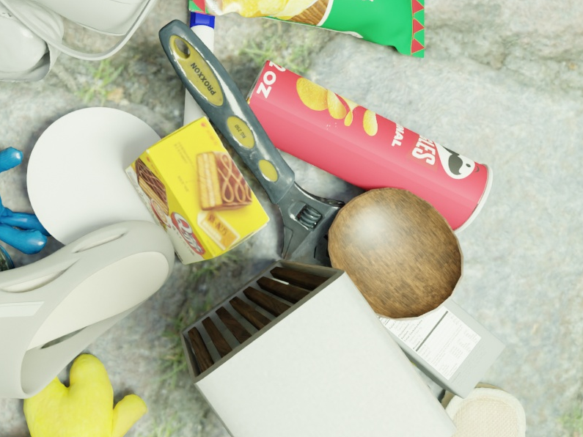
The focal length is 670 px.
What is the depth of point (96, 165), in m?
0.600
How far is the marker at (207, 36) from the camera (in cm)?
62.2
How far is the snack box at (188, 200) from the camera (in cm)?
57.9
